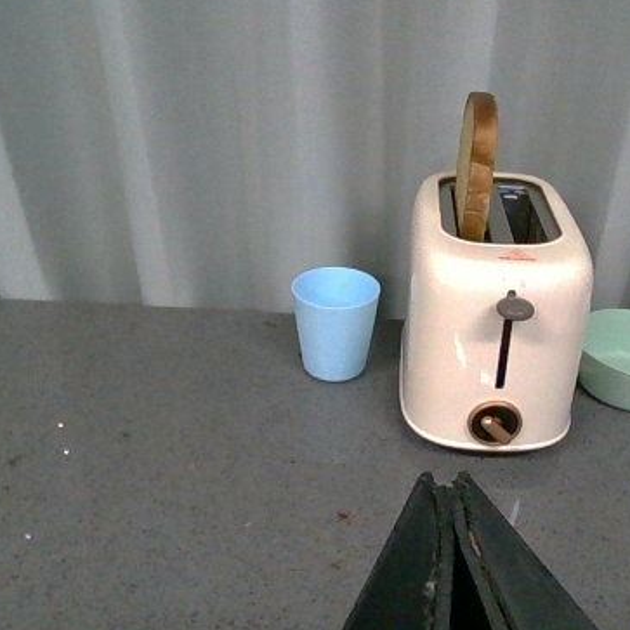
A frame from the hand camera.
**Question:** For the toaster at pixel x=498, y=308 to end up horizontally centred in the image, which way sideways does it need to move?
**Answer:** left

**Question:** The toaster at pixel x=498, y=308 narrower than 30 centimetres?
**Answer:** Yep

